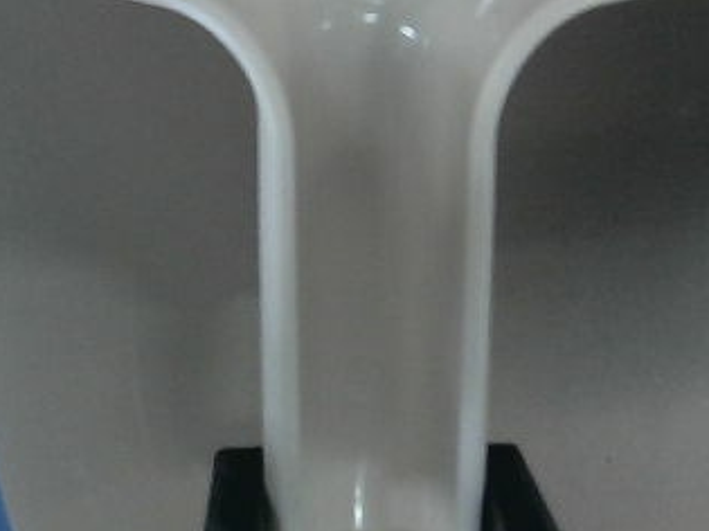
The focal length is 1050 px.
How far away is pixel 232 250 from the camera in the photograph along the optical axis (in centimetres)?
20.8

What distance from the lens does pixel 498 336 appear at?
221 millimetres

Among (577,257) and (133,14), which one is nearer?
(133,14)

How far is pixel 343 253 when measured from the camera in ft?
0.501

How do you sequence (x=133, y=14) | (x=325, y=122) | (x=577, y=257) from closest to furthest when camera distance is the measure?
(x=325, y=122) < (x=133, y=14) < (x=577, y=257)

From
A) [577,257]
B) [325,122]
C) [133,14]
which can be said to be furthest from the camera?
[577,257]

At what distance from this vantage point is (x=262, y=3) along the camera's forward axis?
0.469 feet

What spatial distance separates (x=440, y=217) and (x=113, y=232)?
0.082m

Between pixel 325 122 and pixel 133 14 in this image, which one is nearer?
pixel 325 122

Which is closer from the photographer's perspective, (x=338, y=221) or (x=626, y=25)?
(x=338, y=221)

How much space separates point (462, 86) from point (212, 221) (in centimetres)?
7.9

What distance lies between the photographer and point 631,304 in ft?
0.724

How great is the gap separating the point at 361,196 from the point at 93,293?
0.080 meters

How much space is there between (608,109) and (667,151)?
0.050 ft

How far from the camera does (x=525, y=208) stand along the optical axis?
8.29 inches

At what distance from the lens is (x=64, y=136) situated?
196mm

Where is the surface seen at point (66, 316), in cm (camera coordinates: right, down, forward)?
(-5.8, 1.0, 21.1)

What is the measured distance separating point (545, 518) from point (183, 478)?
0.114 metres

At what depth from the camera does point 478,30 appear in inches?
5.53

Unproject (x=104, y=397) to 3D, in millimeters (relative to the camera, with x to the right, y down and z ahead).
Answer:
(-52, 28, 219)

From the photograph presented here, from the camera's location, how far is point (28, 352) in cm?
21.3

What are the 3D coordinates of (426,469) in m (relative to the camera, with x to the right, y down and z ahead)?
(0.010, 0.029, 0.150)
